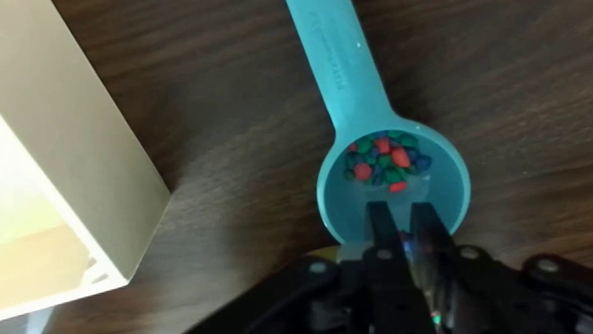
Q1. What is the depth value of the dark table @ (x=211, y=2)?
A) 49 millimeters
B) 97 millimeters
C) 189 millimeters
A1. C) 189 millimeters

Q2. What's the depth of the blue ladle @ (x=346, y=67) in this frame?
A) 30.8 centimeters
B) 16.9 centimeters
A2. B) 16.9 centimeters

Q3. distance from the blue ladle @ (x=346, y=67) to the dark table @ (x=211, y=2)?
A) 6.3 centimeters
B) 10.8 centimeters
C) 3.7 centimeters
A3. A) 6.3 centimeters

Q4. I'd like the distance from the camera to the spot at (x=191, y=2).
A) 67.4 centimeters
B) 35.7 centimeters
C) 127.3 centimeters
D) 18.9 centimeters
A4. D) 18.9 centimeters

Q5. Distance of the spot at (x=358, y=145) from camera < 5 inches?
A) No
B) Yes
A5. A) No

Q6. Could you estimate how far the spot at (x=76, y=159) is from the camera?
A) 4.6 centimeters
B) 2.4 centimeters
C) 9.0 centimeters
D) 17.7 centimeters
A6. D) 17.7 centimeters

